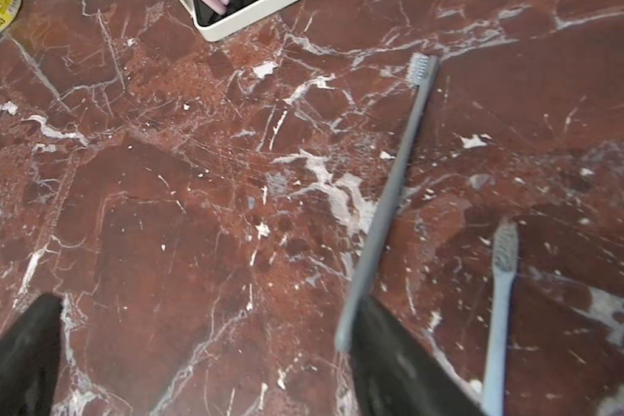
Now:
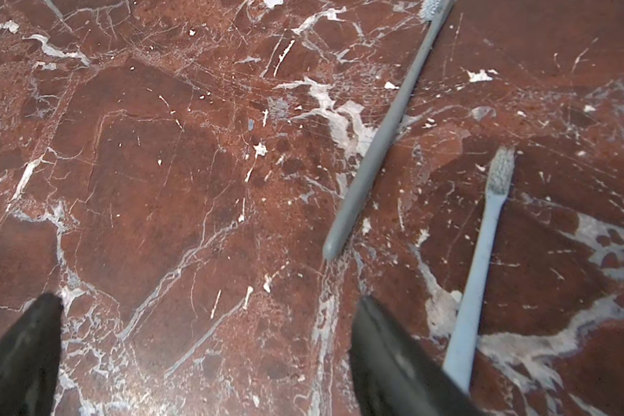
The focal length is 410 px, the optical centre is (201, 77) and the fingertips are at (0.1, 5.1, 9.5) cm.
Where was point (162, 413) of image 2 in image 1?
out of view
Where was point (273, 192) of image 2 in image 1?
[279, 276]
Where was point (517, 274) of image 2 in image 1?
[536, 359]
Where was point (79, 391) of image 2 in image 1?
out of view
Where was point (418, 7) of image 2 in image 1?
[405, 71]
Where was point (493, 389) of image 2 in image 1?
out of view
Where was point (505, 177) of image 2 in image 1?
[510, 253]
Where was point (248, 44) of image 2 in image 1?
[241, 117]
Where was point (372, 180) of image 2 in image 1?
[377, 260]
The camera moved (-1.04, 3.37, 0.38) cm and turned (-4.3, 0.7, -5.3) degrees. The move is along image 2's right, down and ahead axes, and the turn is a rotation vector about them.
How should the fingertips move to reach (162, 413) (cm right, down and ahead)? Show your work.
Same point in image 1: out of view, so can't triangulate
Estimated depth ~ 24.2 cm
Right of the camera ~ -2.3 cm
Down from the camera ~ 18.5 cm
Offset = (right, down, depth) - fingertips = (-2.3, 18.5, 24.2) - (0.1, 5.1, 9.5) = (-2.4, 13.4, 14.7) cm
If I closed now, would that point be between the fingertips? no
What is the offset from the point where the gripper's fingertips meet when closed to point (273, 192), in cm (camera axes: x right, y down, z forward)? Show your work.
Same point in image 1: (279, 276)
Lens distortion: small, but non-square pixels can throw off triangulation
Estimated depth ~ 27.4 cm
Right of the camera ~ 4.8 cm
Down from the camera ~ 7.1 cm
Offset = (right, down, depth) - fingertips = (4.8, 7.1, 27.4) - (0.1, 5.1, 9.5) = (4.7, 2.0, 17.9) cm
If I closed now, would that point be between the fingertips? no
